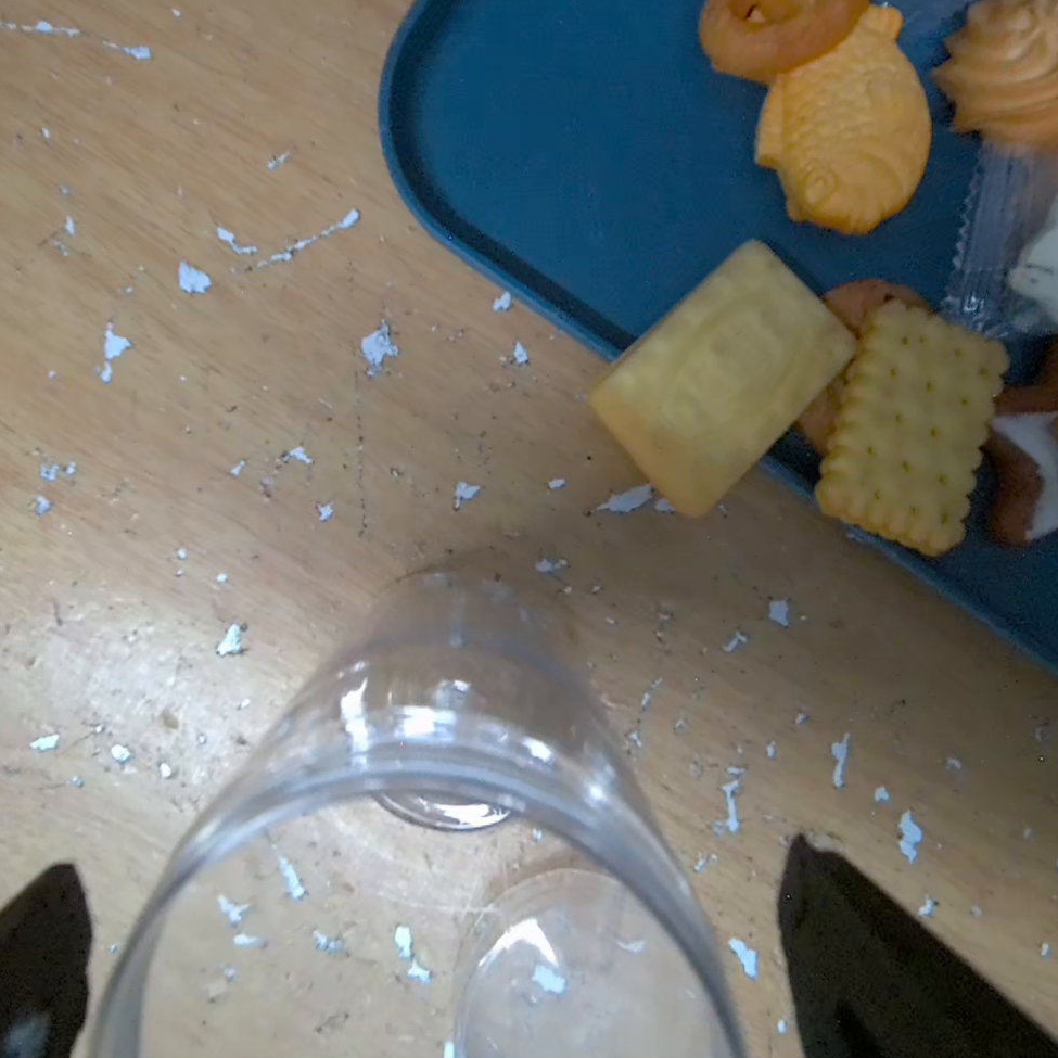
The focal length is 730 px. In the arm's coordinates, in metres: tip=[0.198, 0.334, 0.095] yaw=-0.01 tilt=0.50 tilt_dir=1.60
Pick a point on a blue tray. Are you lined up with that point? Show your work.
Blue tray: pixel (559, 119)
Going straight down, the gripper lands at: (440, 714)
Error right in the image ≈ 0.029 m
Error up in the image ≈ 0.137 m
Image right, in the arm's axes = (cos(yaw), sin(yaw)) = (cos(-0.01), sin(-0.01)) = (1.000, -0.010)
Image up, in the arm's axes = (-sin(yaw), cos(yaw)) = (0.010, 1.000)
Move = error right × image right + error up × image up = 0.029 × (1.000, -0.010) + 0.137 × (0.010, 1.000) = (0.030, 0.137) m
Target = tip + move = (0.198, 0.334) + (0.030, 0.137) = (0.228, 0.471) m
Length of the move = √(0.030² + 0.137²) = 0.140 m
Lined up (within 0.02 m)? 0.140 ≥ 0.02, so no
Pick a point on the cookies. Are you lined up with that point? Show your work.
Cookies: pixel (838, 130)
Going straight down, the gripper lands at: (440, 714)
Error right in the image ≈ 0.090 m
Error up in the image ≈ 0.128 m
Image right, in the arm's axes = (cos(yaw), sin(yaw)) = (cos(-0.01), sin(-0.01)) = (1.000, -0.010)
Image up, in the arm's axes = (-sin(yaw), cos(yaw)) = (0.010, 1.000)
Move = error right × image right + error up × image up = 0.090 × (1.000, -0.010) + 0.128 × (0.010, 1.000) = (0.091, 0.127) m
Target = tip + move = (0.198, 0.334) + (0.091, 0.127) = (0.289, 0.461) m
Length of the move = √(0.091² + 0.127²) = 0.156 m
Lined up (within 0.02 m)? 0.156 ≥ 0.02, so no
